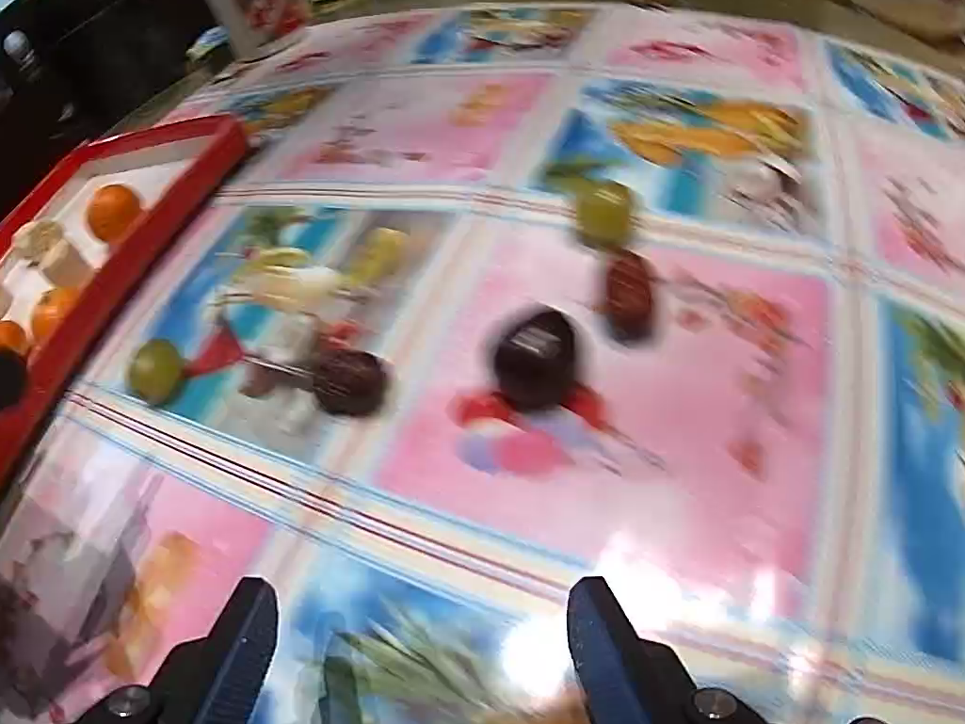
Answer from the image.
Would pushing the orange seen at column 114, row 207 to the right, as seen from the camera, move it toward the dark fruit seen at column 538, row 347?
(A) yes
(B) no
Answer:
A
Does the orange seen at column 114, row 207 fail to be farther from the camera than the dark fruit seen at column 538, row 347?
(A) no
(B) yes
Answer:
A
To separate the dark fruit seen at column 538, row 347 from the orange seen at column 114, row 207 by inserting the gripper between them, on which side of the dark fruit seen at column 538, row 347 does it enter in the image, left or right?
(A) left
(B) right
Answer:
A
